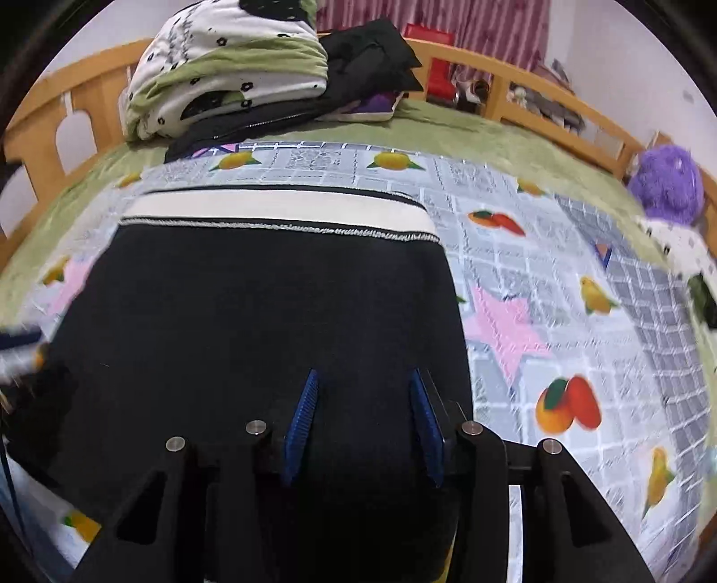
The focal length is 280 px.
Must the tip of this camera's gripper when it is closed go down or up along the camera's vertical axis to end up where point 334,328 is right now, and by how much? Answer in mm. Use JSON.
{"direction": "up", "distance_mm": 24}

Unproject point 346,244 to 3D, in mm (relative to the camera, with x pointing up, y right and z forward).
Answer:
(39, -11, 173)

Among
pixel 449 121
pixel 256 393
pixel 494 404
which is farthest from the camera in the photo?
pixel 449 121

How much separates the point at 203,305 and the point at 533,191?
491 mm

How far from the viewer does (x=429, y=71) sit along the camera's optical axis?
64.3 cm

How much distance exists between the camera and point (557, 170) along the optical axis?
0.555 m

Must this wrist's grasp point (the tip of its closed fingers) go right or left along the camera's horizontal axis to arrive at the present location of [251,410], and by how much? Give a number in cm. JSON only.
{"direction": "left", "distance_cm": 5.5}

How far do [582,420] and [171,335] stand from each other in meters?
0.303

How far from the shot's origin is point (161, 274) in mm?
156

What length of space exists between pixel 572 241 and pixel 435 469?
0.399m

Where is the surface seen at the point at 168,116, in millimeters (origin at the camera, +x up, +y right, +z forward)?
(435, -450, 403)

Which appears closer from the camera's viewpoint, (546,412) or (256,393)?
(256,393)

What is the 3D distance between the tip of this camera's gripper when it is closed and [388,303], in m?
0.045

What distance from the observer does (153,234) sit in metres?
0.178

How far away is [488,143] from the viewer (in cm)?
55.7

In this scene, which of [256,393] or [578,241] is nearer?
[256,393]

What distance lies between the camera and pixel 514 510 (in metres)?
0.119

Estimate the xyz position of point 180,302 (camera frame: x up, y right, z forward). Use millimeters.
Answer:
(2, -114, 146)

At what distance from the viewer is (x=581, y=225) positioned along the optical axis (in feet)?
1.148

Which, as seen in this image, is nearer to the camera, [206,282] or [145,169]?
[206,282]

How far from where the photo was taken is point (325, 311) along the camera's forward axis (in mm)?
147

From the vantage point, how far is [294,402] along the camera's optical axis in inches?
3.74

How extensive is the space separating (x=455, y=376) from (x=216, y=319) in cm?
13.3

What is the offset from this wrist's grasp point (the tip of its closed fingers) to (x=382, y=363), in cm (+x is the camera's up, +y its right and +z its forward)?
(0.8, 0.8, 0.2)

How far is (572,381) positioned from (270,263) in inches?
10.06

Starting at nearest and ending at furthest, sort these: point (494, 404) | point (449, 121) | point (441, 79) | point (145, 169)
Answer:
point (494, 404)
point (145, 169)
point (449, 121)
point (441, 79)

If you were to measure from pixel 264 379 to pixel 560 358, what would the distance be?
234 mm
